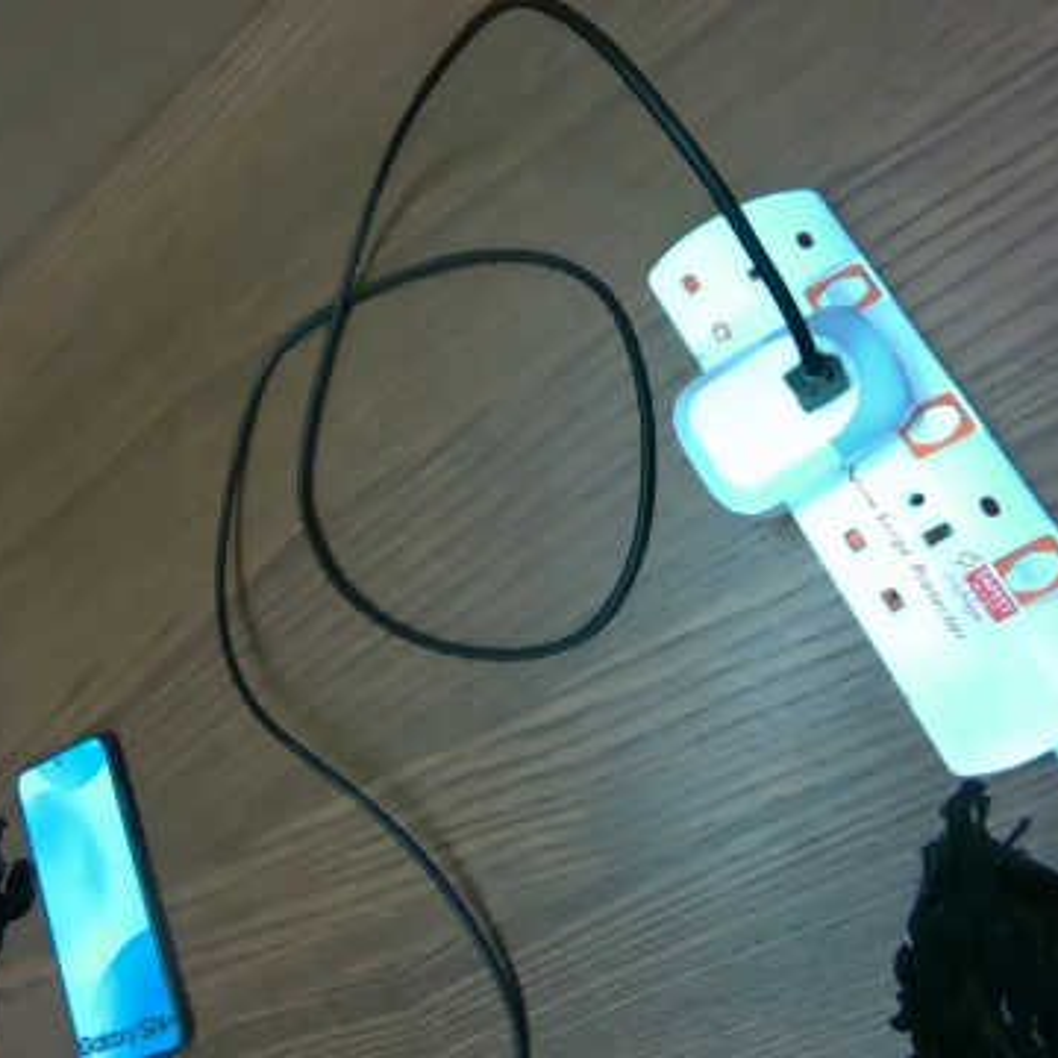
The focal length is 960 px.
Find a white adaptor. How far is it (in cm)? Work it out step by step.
Position in the image: (1012, 650)
Endpoints: (871, 639), (1046, 514)
Span in pixels = sqrt((1046 - 871)**2 + (639 - 514)**2) = 215 px
Real span ~ 6.4 cm
Depth = focal length * real span / span in pixels = 960 * 6.4 / 215 = 28.6 cm
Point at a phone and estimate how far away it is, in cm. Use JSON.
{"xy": [130, 1015], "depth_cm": 46.8}
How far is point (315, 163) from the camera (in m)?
0.46
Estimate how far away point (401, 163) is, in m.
0.44
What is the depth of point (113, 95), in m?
0.50
